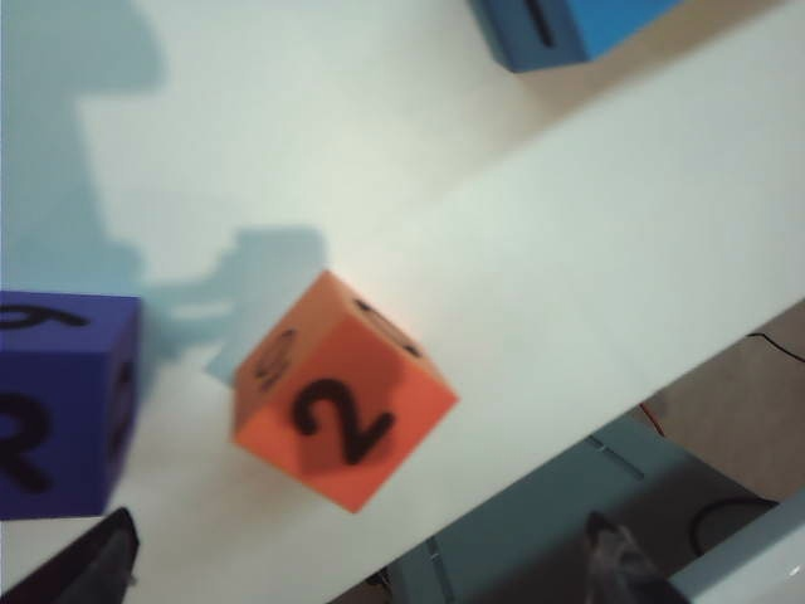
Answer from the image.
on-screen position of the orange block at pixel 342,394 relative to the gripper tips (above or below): above
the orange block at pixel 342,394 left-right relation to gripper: left
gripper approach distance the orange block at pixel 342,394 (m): 0.073
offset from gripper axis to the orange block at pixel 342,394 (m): left 0.013, down 0.029
